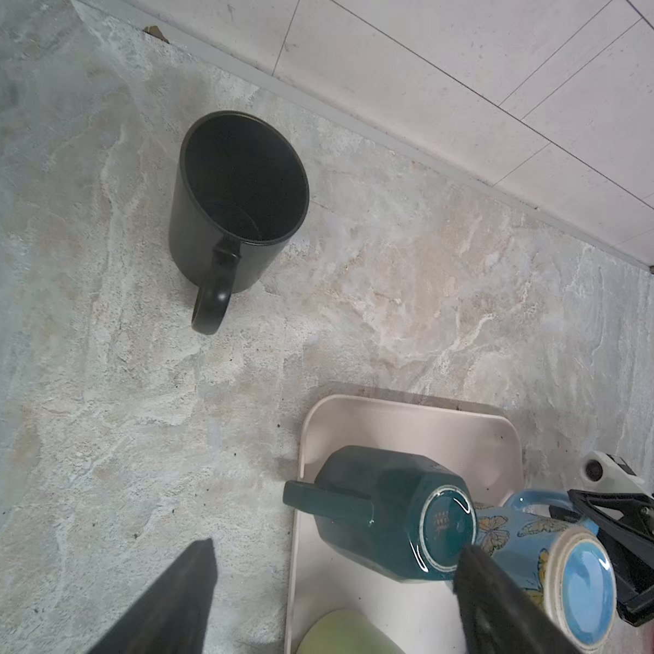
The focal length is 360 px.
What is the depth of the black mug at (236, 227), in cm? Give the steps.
Actual span ≈ 12.1 cm
Opposite edges: (222, 318), (254, 117)
Span in the image = sqrt((254 - 222)^2 + (318 - 117)^2) = 204 px
Distance from the camera = focal length * actual span / span in the image = 360 * 12.1 / 204 = 21.4 cm
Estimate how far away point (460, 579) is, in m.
0.088
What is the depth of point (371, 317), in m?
0.367
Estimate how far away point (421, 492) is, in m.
0.225
